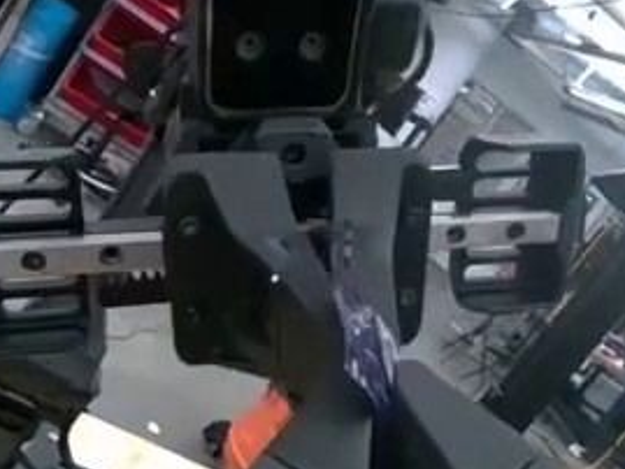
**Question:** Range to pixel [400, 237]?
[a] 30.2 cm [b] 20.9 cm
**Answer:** b

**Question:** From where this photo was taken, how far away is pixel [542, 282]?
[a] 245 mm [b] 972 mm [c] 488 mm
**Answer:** a

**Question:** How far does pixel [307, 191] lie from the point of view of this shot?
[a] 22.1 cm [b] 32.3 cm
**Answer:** a

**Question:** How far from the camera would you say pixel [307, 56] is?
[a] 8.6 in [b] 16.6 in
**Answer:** a

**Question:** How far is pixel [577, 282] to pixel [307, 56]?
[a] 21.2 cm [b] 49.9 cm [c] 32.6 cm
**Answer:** b

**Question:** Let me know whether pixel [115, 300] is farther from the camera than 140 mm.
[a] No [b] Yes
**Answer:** b

